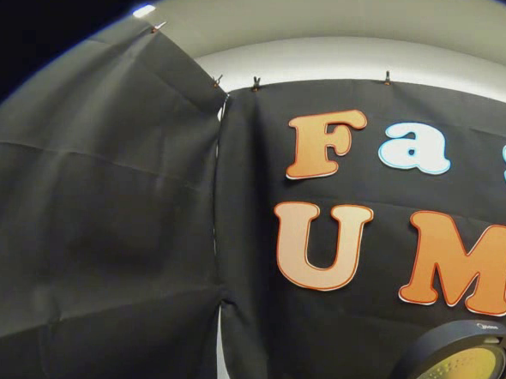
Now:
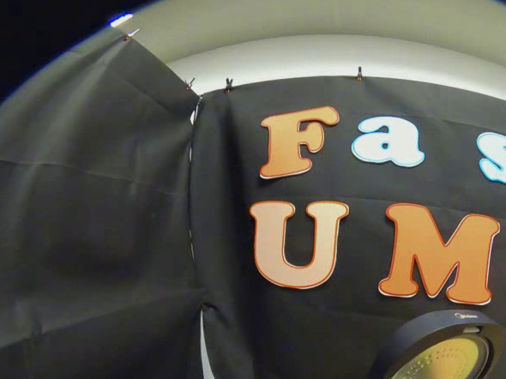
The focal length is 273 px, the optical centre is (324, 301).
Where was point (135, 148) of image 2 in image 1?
[161, 142]
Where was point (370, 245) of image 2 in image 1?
[392, 251]
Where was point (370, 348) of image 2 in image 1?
[386, 353]
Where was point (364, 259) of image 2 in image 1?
[386, 264]
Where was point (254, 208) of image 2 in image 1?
[278, 208]
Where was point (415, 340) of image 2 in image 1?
[437, 348]
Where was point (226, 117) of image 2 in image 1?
[254, 115]
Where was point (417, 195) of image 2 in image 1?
[441, 203]
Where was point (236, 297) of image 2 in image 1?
[255, 295]
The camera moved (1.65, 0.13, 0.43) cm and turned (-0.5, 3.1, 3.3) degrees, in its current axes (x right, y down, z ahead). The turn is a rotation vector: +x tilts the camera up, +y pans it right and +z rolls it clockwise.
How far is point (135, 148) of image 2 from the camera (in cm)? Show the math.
Same point in image 1: (161, 142)
Lens distortion: too large to triangulate
Depth ≈ 55.5 cm
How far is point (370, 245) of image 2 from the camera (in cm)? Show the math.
Same point in image 1: (392, 251)
Lens distortion: too large to triangulate
Depth ≈ 81.3 cm
